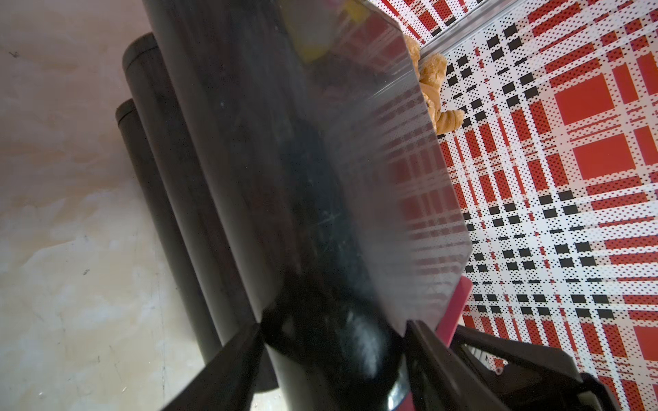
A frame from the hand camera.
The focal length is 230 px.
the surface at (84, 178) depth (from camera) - 6.8 inches.
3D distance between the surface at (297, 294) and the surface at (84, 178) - 7.9 inches.
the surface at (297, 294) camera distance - 3.2 inches.
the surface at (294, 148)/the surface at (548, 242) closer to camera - The surface at (294, 148).
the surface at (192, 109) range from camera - 3.5 inches.
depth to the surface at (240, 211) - 3.3 inches.
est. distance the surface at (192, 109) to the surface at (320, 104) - 2.0 inches.
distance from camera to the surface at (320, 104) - 3.8 inches.
